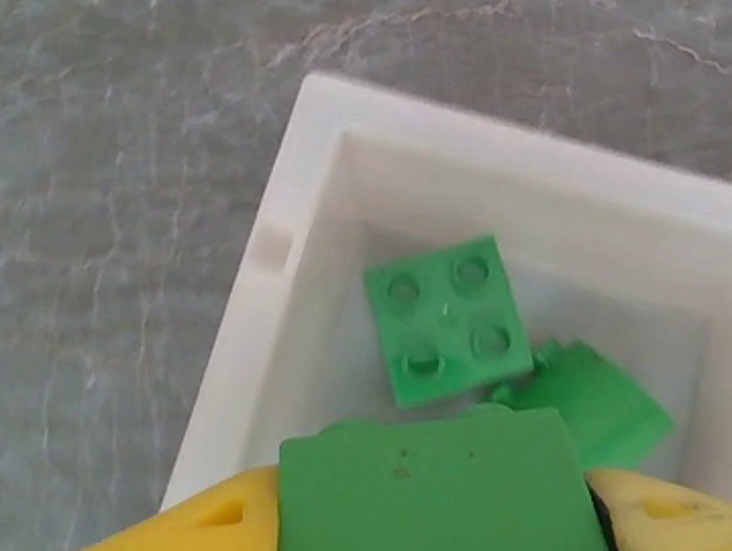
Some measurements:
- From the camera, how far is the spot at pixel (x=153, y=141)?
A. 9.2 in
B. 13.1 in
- A. 9.2 in
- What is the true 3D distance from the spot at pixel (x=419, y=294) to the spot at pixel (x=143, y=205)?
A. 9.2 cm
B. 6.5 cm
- A. 9.2 cm
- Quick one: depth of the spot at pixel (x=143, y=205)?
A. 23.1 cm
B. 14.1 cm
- A. 23.1 cm
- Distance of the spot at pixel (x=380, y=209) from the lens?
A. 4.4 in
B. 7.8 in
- B. 7.8 in
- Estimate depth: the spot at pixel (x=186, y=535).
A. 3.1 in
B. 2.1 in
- A. 3.1 in
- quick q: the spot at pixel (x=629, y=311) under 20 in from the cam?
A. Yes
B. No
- A. Yes
